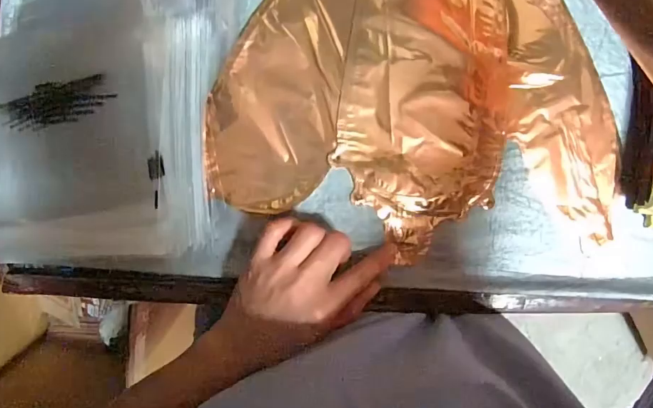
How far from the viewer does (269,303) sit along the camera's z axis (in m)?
0.317

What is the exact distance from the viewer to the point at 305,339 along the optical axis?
1.047 feet

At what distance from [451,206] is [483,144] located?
0.063 m

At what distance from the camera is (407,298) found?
14.67 inches

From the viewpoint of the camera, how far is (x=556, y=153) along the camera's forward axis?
0.369m

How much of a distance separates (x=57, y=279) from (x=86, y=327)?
68.4cm

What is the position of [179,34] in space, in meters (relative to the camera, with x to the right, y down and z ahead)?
(-0.119, -0.144, 0.332)

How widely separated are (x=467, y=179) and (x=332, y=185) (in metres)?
0.119

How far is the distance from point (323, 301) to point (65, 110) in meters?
0.275

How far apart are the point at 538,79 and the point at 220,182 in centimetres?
30.1

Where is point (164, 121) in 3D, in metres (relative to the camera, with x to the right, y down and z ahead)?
(-0.129, -0.070, 0.333)

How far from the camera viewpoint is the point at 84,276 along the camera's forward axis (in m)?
0.364

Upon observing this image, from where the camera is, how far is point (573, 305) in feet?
1.235

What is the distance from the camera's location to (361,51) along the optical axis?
35.3 cm

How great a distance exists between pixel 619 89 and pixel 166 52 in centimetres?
42.4

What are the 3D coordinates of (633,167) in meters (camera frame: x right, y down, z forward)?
(0.313, -0.049, 0.368)

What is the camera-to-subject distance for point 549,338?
4.165ft

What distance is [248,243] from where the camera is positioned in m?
0.368
